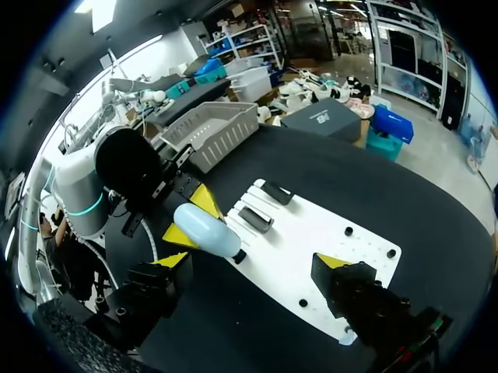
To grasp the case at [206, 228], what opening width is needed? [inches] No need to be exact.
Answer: about 1 in
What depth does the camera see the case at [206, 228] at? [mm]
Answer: about 107 mm
